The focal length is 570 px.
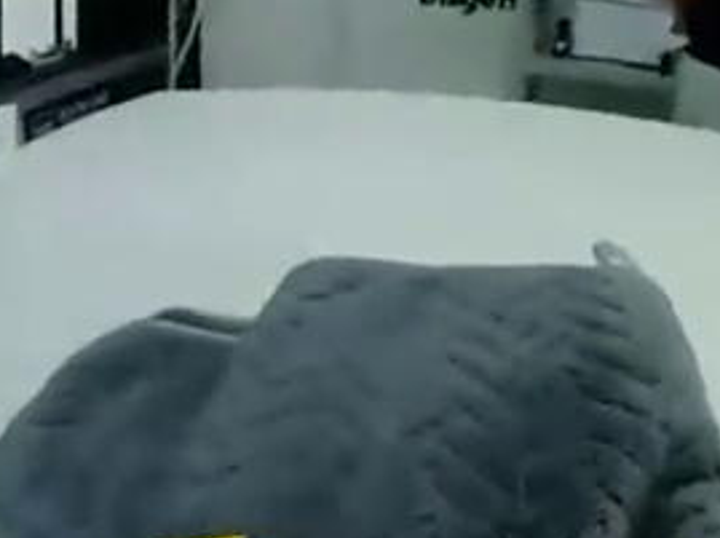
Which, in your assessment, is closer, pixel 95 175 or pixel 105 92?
pixel 95 175

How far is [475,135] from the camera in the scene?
0.70 m

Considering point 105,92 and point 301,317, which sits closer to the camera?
point 301,317

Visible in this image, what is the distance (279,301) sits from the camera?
0.26 m

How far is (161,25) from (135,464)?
3426 mm

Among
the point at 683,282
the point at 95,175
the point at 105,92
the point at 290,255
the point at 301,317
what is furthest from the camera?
the point at 105,92

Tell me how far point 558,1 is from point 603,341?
2459 millimetres

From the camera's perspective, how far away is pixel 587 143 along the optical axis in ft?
2.23

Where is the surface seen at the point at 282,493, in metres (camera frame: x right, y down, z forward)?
(-0.026, 0.064, 0.158)

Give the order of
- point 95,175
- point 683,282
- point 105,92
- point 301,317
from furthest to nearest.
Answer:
1. point 105,92
2. point 95,175
3. point 683,282
4. point 301,317

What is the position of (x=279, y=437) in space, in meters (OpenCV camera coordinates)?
(-0.028, 0.052, 0.174)

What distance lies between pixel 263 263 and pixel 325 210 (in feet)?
0.33

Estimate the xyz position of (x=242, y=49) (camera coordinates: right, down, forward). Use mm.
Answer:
(-661, -1076, 2692)

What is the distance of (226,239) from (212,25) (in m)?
2.60

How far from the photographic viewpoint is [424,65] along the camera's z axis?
8.481ft

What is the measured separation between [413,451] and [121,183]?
0.55 meters

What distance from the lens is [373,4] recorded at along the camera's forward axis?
251.1 centimetres

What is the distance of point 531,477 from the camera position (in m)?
0.16

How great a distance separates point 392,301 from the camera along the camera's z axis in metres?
0.24

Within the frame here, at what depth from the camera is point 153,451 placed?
0.20m

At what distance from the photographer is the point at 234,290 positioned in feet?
1.23

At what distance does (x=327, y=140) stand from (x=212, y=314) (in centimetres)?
41.7

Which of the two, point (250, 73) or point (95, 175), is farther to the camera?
point (250, 73)
